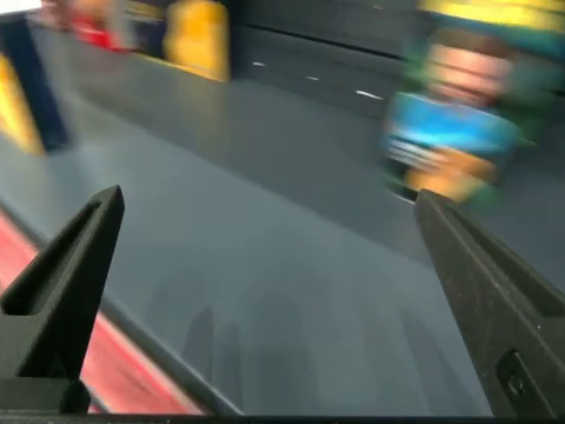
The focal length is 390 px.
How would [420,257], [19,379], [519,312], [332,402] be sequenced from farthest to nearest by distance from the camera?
1. [420,257]
2. [332,402]
3. [519,312]
4. [19,379]

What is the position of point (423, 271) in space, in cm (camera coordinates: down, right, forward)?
(3.2, 7.4, 21.3)

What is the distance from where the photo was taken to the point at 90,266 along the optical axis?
91mm

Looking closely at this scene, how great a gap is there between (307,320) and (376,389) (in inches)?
1.59

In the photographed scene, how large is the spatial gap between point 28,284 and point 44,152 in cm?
23.7

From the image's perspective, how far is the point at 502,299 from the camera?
0.09 m

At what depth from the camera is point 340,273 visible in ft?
0.68

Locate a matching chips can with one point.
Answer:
[458, 118]

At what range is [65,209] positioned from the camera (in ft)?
0.75

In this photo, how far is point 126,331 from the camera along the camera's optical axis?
6.97 inches

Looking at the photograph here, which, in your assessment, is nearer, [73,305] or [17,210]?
[73,305]

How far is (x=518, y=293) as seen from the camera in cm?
8.5

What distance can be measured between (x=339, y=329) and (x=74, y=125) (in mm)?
259

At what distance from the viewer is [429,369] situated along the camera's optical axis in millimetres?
174

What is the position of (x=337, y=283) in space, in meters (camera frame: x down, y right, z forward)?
(0.037, 0.028, 0.202)

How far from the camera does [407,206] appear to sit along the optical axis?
25.0cm

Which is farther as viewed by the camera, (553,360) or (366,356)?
(366,356)
